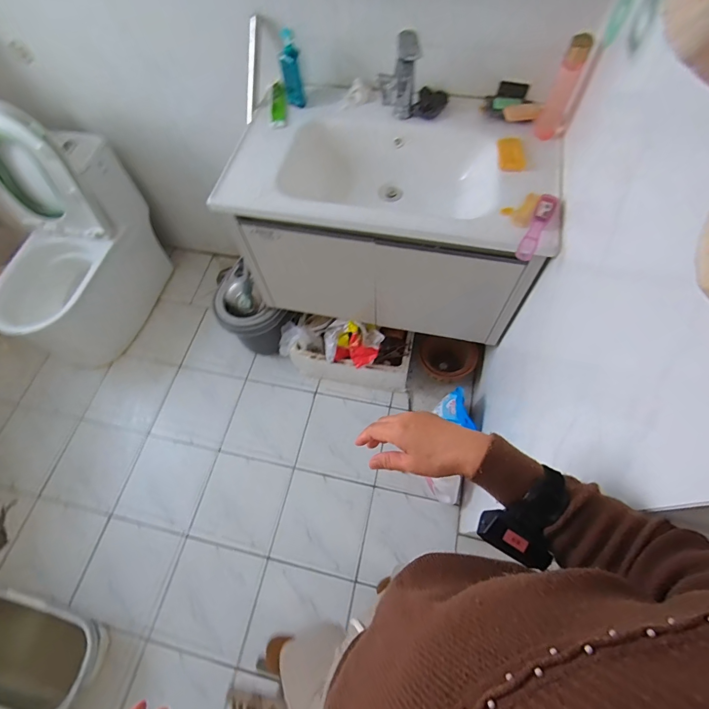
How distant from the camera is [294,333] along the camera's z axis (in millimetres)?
1406

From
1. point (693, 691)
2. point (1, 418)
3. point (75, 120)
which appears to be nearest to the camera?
point (693, 691)

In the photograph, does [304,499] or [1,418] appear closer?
[304,499]

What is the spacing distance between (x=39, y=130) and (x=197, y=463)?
3.900ft

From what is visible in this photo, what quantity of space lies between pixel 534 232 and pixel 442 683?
0.794 metres

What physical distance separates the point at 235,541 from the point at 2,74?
66.52 inches

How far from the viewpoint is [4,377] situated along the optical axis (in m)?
1.675

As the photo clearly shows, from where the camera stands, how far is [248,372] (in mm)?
1626

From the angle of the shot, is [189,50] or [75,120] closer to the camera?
[189,50]

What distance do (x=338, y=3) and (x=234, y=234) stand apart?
60.8 cm

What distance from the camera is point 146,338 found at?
5.615 ft

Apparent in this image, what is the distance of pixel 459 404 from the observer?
126.0 centimetres

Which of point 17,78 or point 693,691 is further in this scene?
point 17,78

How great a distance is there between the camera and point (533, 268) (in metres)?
0.910

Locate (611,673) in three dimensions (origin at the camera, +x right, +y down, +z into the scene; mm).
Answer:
(121, 149, 182)

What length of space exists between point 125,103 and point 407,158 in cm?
103.9

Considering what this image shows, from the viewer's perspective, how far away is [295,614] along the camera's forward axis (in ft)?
4.045

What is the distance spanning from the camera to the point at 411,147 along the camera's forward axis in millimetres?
1058

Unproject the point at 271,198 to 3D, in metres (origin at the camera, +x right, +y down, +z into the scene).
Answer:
(-0.206, -0.387, 0.961)

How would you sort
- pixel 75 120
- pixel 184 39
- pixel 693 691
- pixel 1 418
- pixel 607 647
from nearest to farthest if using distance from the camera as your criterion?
pixel 693 691
pixel 607 647
pixel 184 39
pixel 75 120
pixel 1 418

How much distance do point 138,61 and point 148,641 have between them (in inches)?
72.21

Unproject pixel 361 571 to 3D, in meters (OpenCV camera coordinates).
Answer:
(0.024, 0.715, 1.281)

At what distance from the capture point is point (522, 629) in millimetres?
222
